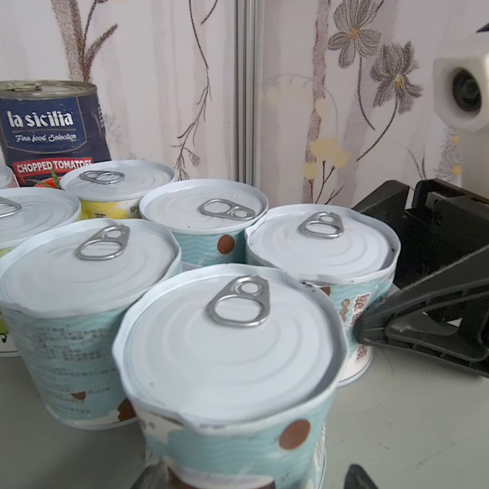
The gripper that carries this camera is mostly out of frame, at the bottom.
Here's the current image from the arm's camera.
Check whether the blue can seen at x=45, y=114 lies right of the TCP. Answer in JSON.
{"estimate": false}
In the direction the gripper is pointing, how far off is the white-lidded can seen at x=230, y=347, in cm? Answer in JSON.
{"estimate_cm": 2.4}
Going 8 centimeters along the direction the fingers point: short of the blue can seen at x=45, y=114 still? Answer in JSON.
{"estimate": true}
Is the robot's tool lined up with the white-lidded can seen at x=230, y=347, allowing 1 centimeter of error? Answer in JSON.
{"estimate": false}
